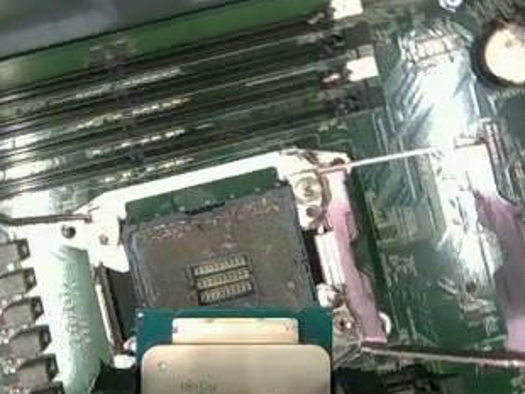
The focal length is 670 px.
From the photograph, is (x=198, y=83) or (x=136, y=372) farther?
(x=198, y=83)

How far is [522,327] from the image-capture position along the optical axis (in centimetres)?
24.2

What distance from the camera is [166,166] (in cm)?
22.9

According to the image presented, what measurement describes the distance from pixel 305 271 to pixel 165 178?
5.7 centimetres

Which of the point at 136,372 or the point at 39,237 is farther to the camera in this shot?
the point at 39,237

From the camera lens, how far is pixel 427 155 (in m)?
0.237

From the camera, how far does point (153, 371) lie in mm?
153

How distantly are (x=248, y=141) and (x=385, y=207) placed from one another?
0.171 ft

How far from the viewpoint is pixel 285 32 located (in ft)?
0.744

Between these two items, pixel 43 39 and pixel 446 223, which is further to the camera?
pixel 446 223

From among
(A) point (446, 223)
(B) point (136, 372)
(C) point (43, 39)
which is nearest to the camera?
(B) point (136, 372)

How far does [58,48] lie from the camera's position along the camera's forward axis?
0.737 ft

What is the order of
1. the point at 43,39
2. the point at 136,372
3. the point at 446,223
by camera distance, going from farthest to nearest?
the point at 446,223 > the point at 43,39 > the point at 136,372

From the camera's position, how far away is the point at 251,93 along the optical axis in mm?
228

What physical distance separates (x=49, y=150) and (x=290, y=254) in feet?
0.292

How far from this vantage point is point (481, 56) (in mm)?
232

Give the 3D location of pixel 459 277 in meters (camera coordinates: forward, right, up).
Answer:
(0.240, 0.067, -0.027)

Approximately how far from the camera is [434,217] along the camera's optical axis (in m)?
0.238

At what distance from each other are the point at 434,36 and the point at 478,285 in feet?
0.285

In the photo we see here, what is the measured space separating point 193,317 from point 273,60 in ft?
0.342

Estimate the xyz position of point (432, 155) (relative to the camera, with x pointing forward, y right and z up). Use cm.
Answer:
(23.7, 5.8, 1.5)

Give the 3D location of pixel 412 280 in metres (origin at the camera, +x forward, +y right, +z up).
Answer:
(0.239, 0.051, -0.028)

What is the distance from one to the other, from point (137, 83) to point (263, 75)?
0.141ft
